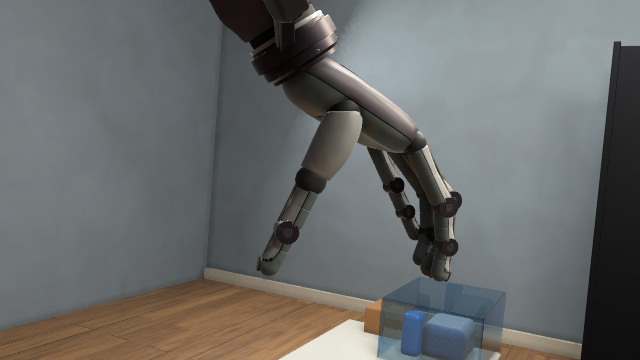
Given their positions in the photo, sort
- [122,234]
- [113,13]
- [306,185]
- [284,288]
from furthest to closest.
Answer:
[284,288] > [122,234] > [113,13] > [306,185]

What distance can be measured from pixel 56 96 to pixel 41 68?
166 millimetres

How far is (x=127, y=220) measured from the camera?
141.16 inches

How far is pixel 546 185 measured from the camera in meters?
3.239

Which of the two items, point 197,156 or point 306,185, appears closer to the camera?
point 306,185

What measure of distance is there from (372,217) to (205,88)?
5.082 ft

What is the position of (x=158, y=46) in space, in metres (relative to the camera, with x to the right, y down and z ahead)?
(-1.047, -0.866, 3.683)

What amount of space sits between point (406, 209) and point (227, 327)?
2.915m

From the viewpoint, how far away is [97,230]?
3.380 m

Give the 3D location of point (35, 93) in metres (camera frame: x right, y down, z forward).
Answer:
(-1.471, -0.447, 2.936)

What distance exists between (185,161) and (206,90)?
1.817 ft

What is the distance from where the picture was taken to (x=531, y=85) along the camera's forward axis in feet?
10.723

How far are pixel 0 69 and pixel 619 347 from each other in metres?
3.158

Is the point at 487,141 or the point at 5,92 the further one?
the point at 487,141

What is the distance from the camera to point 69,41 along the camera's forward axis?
3.087 meters

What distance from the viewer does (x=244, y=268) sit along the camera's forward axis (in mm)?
4191

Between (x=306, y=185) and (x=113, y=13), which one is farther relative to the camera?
(x=113, y=13)

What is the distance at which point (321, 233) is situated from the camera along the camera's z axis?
3.897 meters

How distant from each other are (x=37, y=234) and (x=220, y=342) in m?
1.133

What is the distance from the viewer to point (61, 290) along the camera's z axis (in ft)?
10.475

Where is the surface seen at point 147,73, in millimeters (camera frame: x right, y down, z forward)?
(-1099, -679, 3619)

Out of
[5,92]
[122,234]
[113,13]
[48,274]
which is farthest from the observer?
[122,234]

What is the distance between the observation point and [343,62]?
3.804 metres
